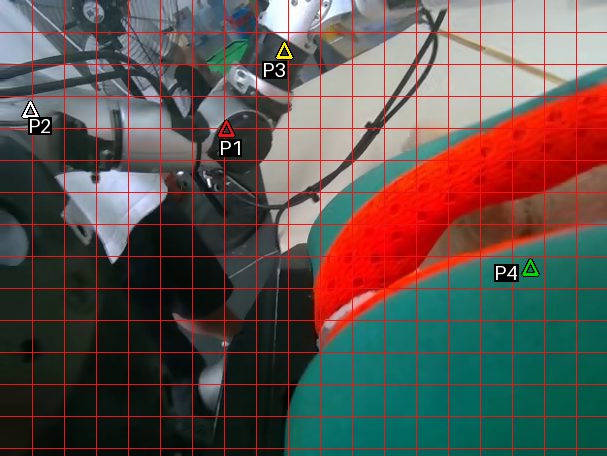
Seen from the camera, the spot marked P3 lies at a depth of 316 millimeters.
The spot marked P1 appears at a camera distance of 325 millimeters.
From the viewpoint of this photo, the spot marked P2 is 245 millimeters away.
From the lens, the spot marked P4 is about 47 millimeters away.
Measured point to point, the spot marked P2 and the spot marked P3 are 194 millimeters apart.
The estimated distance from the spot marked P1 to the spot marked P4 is 307 millimeters.
